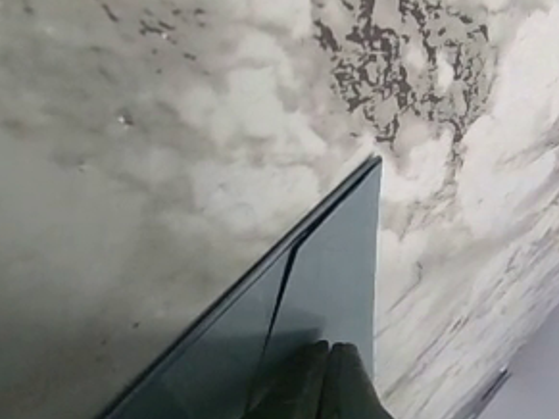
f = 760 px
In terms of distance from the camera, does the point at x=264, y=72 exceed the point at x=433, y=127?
No.
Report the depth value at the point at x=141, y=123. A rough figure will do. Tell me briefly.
Approximately 65 mm.
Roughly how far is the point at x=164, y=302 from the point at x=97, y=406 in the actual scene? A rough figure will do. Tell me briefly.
About 17 mm.
